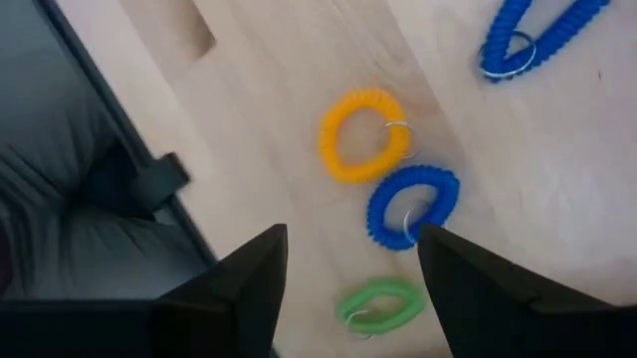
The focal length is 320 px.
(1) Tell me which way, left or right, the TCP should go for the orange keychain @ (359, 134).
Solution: Should be right.
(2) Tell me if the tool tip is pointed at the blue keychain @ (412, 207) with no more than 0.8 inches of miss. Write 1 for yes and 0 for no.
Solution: 0
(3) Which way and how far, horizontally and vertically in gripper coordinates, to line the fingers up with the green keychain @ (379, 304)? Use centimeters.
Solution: Go 2.7 centimeters right and 8.9 centimeters down.
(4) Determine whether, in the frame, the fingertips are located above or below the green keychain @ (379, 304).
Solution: The fingertips appear above the green keychain @ (379, 304) in the frame.
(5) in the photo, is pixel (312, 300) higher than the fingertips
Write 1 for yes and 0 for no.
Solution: 0.
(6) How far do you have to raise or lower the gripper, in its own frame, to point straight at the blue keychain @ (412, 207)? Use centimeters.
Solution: Go 2.1 centimeters down.
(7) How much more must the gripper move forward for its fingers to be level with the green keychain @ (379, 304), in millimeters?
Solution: About 66 millimeters.
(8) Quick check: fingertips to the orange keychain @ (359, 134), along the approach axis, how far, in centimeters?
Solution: It's 7.9 centimeters.
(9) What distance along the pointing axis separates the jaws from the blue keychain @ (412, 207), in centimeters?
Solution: Estimated 6.6 centimeters.
